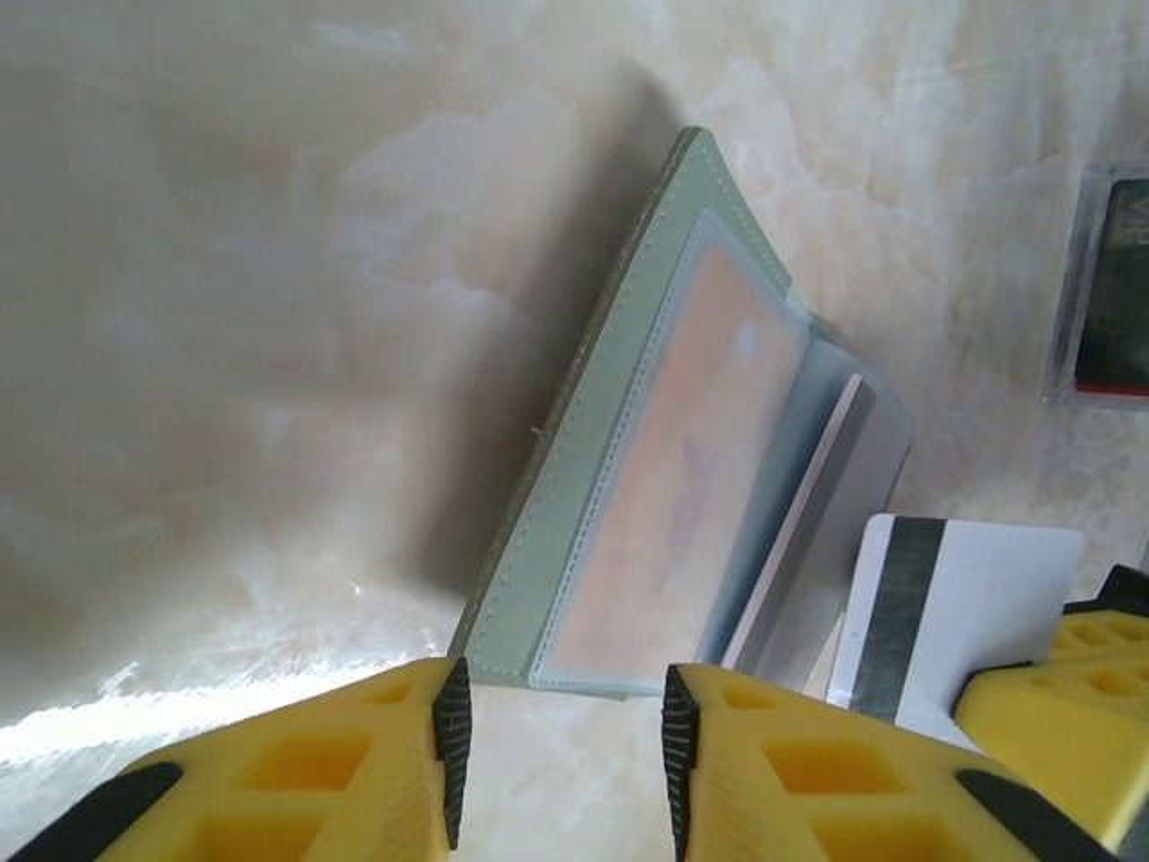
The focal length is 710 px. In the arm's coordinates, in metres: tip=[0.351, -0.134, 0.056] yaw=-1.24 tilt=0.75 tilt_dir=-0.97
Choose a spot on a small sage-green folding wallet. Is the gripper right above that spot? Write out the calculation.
Small sage-green folding wallet: pixel (668, 462)
Where the gripper would land: (462, 621)
Gap right in the picture ≈ 0.049 m
Gap up in the picture ≈ 0.016 m
Picture right, in the arm's axes = (cos(yaw), sin(yaw)) = (cos(-1.24), sin(-1.24)) = (0.325, -0.946)
Picture up, in the arm's axes = (-sin(yaw), cos(yaw)) = (0.946, 0.325)
Move = gap right × picture right + gap up × picture up = 0.049 × (0.325, -0.946) + 0.016 × (0.946, 0.325) = (0.031, -0.041) m
Target = tip + move = (0.351, -0.134) + (0.031, -0.041) = (0.382, -0.175) m
Length of the move = √(0.031² + (-0.041)²) = 0.051 m
Lined up (within 0.02 m)? 0.051 ≥ 0.02, so no
